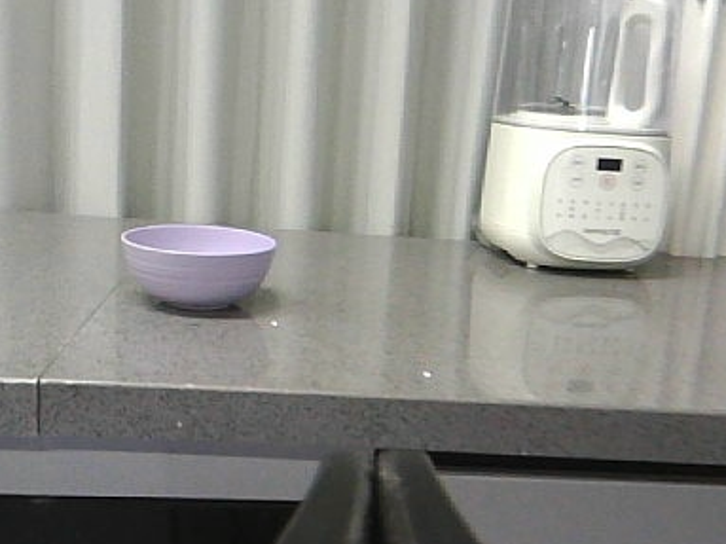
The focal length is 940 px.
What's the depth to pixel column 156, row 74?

1241 millimeters

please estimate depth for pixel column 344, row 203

1300 millimeters

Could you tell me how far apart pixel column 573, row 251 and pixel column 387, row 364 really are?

437 millimeters

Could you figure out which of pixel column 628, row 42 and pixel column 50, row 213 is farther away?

pixel column 50, row 213

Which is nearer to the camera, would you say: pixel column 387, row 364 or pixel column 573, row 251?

pixel column 387, row 364

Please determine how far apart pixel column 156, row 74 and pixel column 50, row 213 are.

233 millimeters

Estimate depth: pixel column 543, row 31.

1159 millimeters

